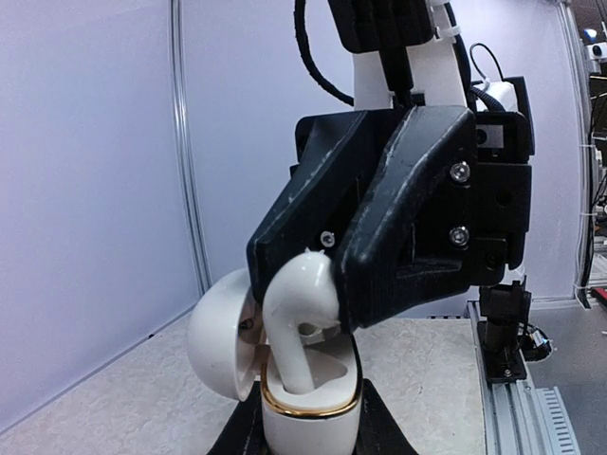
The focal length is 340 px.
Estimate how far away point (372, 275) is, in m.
0.058
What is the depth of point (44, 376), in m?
0.472
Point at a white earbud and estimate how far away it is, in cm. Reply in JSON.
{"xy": [291, 318], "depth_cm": 6.2}
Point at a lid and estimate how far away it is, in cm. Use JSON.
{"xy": [220, 332], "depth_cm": 6.6}
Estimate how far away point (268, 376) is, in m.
0.069
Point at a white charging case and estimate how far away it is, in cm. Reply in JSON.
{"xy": [308, 426], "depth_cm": 6.0}
